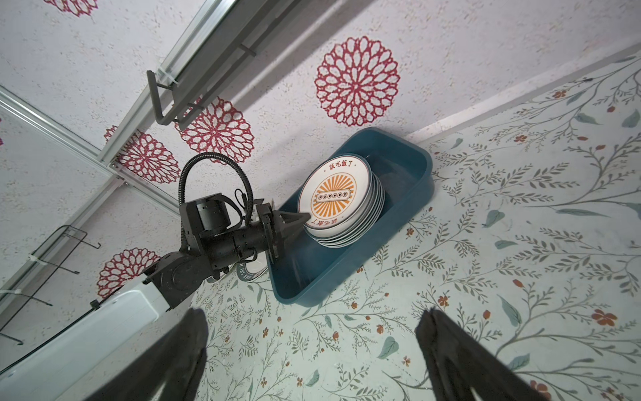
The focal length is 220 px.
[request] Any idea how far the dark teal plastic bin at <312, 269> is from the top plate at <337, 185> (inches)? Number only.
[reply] 6.8
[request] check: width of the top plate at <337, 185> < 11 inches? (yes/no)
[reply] Yes.
